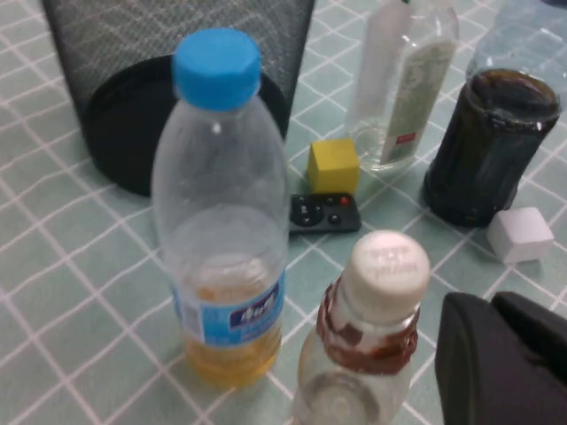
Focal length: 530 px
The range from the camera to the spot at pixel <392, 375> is 9.1 in.
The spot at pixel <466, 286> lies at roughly 15.7 in from the camera.
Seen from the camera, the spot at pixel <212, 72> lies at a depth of 7.4 in.
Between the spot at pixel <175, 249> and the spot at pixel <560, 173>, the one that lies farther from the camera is the spot at pixel <560, 173>.
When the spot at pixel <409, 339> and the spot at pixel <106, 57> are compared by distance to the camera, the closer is the spot at pixel <409, 339>.
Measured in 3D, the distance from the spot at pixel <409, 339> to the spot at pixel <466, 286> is 7.7 in.
